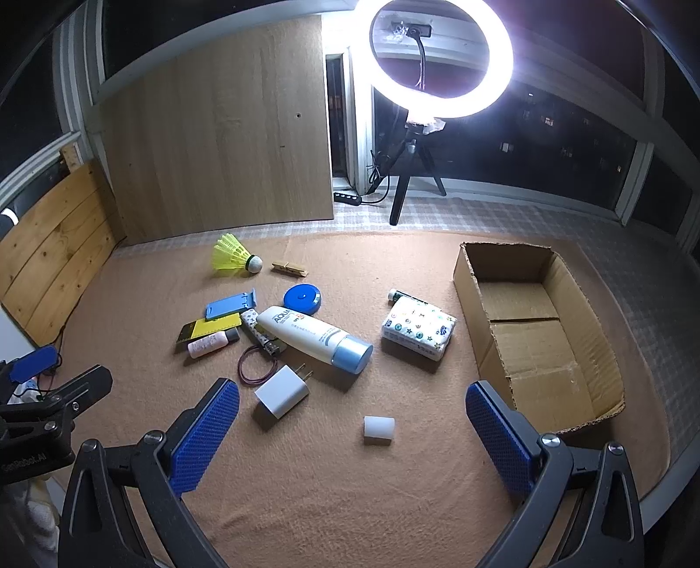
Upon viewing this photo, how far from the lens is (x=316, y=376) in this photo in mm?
291

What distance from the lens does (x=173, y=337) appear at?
333mm

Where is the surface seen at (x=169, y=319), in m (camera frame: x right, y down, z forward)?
(-0.287, 0.026, 0.356)

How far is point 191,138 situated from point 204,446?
55.6 cm

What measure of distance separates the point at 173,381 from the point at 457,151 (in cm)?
71.3

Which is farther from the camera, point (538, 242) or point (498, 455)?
point (538, 242)

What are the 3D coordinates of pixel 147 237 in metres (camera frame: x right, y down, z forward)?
(-0.510, -0.164, 0.520)

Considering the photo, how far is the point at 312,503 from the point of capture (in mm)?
199

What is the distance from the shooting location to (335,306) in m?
0.357

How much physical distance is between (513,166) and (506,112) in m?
0.149

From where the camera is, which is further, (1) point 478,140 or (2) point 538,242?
(1) point 478,140

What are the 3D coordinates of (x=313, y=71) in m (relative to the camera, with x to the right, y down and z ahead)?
(-0.063, -0.391, 0.329)

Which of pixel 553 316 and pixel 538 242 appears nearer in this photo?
pixel 553 316

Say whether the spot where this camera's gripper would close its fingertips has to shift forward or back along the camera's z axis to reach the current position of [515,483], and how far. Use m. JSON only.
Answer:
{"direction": "back", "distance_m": 0.072}

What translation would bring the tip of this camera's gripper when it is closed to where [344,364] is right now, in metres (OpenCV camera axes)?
(-0.007, 0.027, 0.144)

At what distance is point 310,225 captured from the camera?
0.497 metres

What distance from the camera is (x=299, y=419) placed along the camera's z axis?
25.8 centimetres

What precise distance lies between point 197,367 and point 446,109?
529 mm

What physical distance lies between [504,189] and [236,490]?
0.788m

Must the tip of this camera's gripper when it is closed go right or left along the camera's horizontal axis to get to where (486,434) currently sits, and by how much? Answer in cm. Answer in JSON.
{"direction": "right", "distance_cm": 4.9}

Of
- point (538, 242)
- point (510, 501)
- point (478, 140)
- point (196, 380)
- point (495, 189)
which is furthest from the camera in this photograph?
point (495, 189)

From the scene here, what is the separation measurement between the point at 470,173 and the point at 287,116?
0.448m

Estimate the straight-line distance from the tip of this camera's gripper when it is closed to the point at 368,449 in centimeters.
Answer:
15.0

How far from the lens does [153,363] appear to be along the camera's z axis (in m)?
0.303

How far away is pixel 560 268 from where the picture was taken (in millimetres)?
312

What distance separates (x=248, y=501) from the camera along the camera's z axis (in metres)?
0.197

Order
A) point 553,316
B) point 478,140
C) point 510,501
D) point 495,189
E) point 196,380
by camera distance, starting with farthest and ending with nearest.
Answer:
1. point 495,189
2. point 478,140
3. point 553,316
4. point 196,380
5. point 510,501
